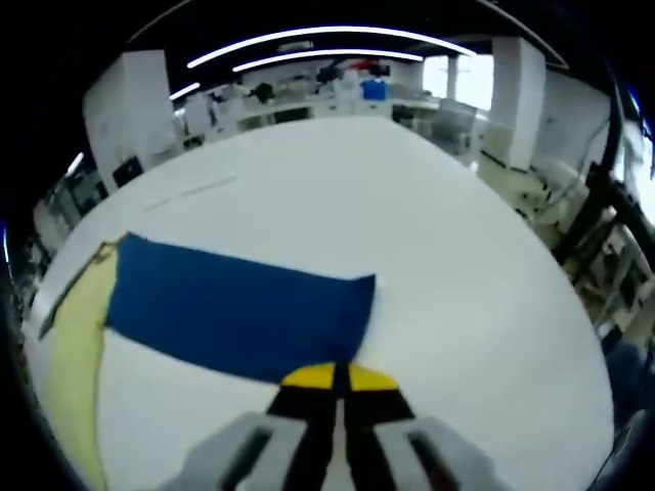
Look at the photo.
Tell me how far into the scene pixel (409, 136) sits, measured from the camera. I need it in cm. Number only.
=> 48.3
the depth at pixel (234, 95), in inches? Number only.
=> 107.6
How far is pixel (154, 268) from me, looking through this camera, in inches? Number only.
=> 7.7
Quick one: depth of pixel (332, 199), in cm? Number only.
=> 25.6
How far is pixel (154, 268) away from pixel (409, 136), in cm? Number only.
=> 62.3
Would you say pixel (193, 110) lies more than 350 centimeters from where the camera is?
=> no
